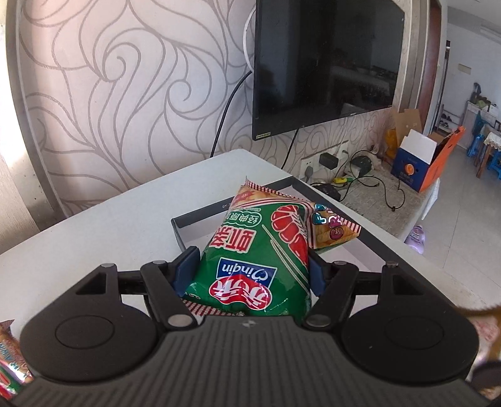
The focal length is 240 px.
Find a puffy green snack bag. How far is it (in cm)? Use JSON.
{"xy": [257, 257], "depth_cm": 12.0}
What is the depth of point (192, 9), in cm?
34.4
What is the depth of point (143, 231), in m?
0.282
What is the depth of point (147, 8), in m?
0.293
